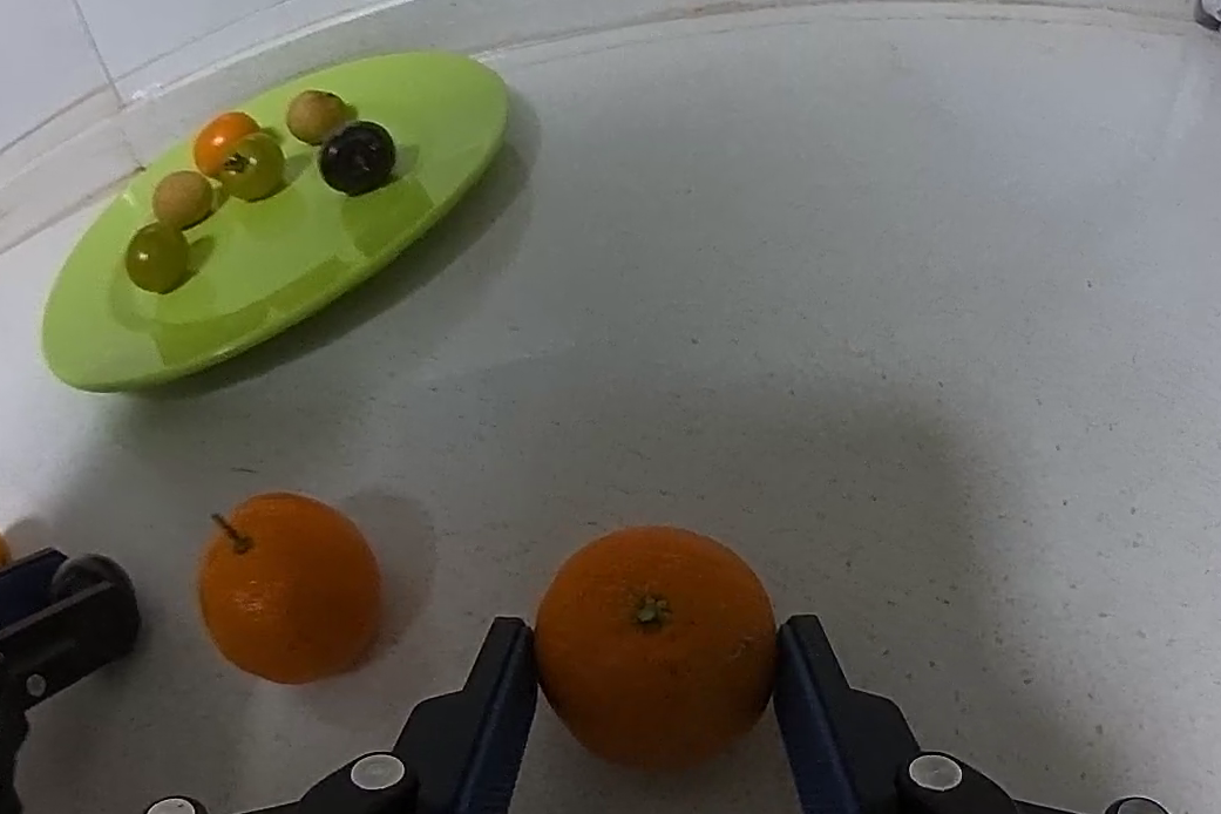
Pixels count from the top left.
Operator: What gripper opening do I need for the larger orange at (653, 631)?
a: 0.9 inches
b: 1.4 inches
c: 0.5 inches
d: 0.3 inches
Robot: b: 1.4 inches
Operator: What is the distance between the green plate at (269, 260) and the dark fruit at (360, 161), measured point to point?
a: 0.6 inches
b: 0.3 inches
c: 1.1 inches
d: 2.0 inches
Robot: d: 2.0 inches
